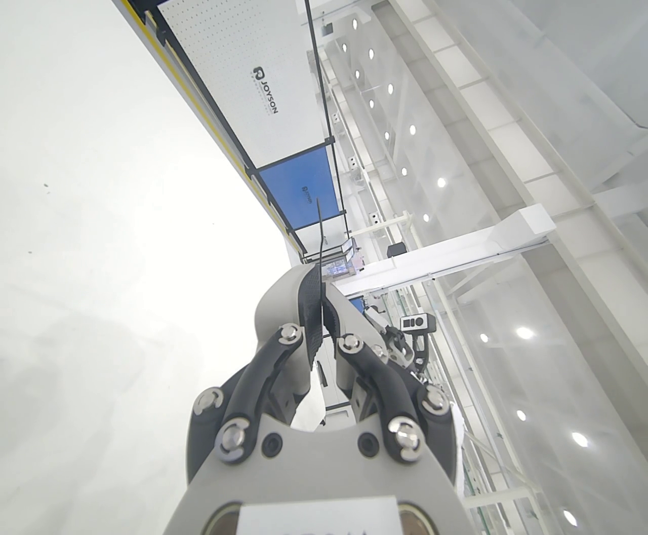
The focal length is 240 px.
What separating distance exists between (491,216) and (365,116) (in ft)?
13.021

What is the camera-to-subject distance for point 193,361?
0.229 meters

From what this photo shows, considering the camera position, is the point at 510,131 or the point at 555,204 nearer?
the point at 555,204

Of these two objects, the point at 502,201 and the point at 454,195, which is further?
the point at 454,195

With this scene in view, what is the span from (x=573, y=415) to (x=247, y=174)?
15.646ft

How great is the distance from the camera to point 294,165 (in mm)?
2602

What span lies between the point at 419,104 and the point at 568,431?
532.1cm

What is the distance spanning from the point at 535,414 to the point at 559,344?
1259 millimetres

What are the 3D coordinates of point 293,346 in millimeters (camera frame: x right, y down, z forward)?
(-10, 27, 92)

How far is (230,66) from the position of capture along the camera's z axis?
167.8cm

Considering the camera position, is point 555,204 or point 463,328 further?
point 463,328

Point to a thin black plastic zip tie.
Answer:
[322,234]

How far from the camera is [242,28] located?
1.496 m

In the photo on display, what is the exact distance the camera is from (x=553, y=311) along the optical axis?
2710 millimetres

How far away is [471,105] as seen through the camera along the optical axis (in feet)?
10.115

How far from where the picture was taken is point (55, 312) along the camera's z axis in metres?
0.131

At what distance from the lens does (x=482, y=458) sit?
13.464ft

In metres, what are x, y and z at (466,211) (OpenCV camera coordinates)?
(2.408, -1.120, 3.732)
